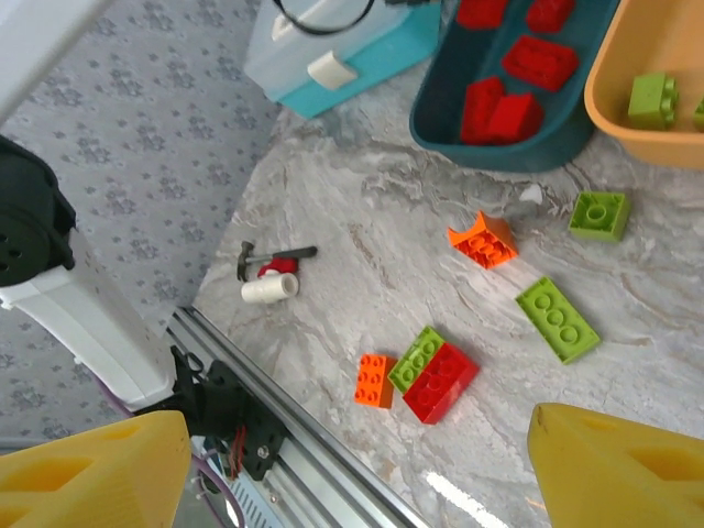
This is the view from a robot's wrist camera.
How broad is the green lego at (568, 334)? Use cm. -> Just about 2.9 centimeters.
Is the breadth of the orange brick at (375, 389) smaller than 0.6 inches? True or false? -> False.
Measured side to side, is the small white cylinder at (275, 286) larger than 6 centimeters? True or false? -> False.
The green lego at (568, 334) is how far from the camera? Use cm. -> 31.5 centimeters from the camera.
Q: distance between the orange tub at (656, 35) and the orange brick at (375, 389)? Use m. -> It's about 0.373 meters.
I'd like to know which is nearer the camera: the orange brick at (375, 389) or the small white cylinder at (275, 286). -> It looks like the orange brick is nearer.
